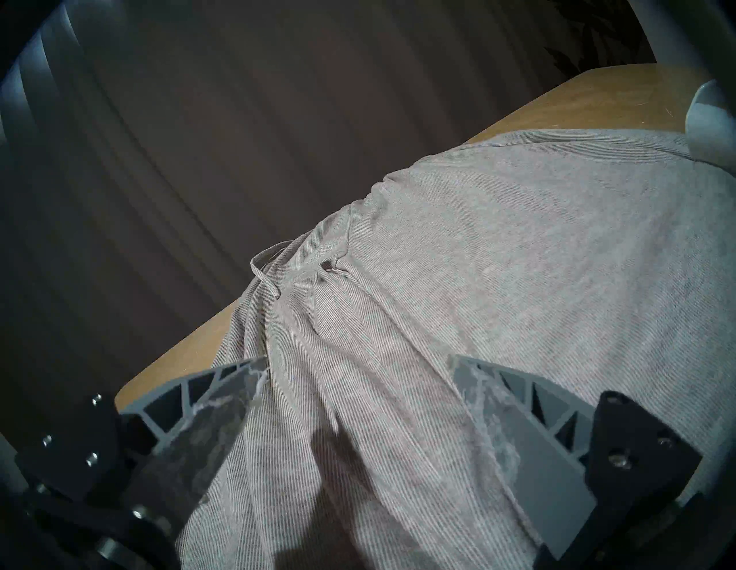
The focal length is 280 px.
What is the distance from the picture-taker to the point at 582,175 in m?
0.185

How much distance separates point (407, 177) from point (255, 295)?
0.865 feet

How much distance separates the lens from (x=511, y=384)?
81 millimetres

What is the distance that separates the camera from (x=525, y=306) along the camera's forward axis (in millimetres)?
132

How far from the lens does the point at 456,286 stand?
17.2cm

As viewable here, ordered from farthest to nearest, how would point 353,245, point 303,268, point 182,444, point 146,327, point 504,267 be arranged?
point 146,327 → point 303,268 → point 353,245 → point 504,267 → point 182,444

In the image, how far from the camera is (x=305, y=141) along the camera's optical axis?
3.200ft

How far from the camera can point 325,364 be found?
0.167 metres

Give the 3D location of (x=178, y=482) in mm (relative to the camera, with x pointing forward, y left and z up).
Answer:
(58, 46, -49)

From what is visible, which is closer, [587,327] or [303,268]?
[587,327]

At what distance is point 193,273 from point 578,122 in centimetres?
121.7

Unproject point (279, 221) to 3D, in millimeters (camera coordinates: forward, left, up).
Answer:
(1064, 326, 239)

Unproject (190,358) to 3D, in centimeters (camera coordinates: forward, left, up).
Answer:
(37.1, 24.6, -10.7)

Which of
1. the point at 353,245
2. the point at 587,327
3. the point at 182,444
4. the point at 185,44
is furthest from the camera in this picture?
the point at 185,44

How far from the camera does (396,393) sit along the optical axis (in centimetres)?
12.8

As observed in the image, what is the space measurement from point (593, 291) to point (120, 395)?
2.268ft

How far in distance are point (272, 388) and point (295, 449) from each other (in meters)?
0.064

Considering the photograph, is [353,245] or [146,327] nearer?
[353,245]

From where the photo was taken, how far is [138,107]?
813 millimetres

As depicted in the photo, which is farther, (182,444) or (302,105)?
(302,105)

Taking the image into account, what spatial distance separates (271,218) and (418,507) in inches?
42.73

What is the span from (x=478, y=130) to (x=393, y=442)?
1229 millimetres

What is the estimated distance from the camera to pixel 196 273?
3.475 ft
